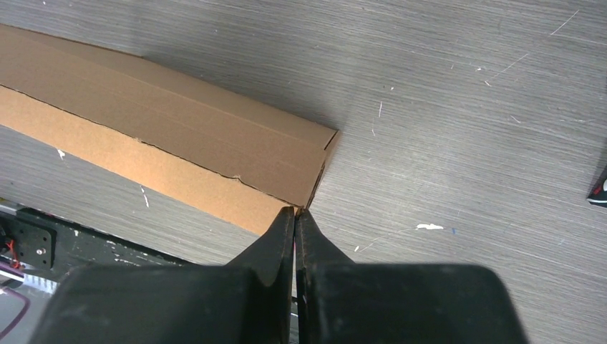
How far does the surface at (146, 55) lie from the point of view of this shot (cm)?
~37.0 cm

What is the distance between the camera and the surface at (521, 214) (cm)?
~34.4 cm

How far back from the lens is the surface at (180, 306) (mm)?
~31 mm

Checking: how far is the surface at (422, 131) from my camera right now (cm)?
~34.0 cm

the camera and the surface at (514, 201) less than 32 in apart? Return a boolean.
True

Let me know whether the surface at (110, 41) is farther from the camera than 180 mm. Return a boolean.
True

